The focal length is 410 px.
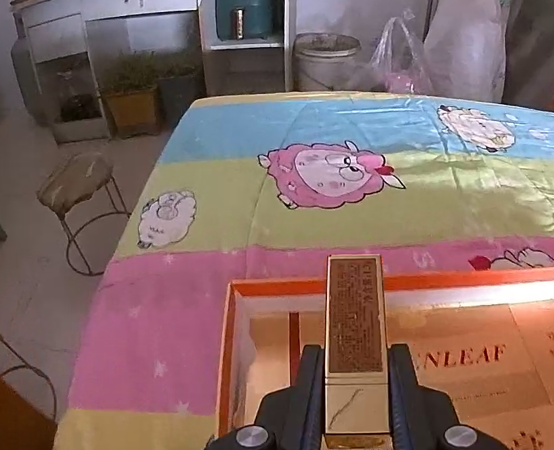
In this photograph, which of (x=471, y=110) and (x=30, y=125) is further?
(x=30, y=125)

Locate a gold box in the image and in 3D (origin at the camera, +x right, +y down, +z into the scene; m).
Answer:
(356,332), at (0.022, 0.030, 0.112)

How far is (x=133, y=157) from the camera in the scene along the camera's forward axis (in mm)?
1639

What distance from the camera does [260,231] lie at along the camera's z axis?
326 mm

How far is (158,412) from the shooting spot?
0.218 m

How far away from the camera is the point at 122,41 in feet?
5.526

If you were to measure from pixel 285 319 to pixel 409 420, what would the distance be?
0.186 m

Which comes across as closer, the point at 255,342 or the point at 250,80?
the point at 255,342

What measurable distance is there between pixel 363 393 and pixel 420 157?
330 mm

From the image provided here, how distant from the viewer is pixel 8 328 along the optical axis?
106.2 cm

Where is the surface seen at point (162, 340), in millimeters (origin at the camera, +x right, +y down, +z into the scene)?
(-77, 73, 255)

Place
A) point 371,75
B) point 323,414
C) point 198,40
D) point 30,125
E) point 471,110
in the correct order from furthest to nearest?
point 30,125 → point 198,40 → point 371,75 → point 471,110 → point 323,414

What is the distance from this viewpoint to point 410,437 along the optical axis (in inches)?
2.76

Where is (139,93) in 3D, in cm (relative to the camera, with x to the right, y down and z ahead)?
(-59.9, -55.1, 162.5)

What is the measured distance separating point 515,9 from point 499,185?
1304mm

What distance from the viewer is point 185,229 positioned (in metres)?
0.334

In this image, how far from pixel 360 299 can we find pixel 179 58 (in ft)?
5.944

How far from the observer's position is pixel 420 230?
12.32 inches
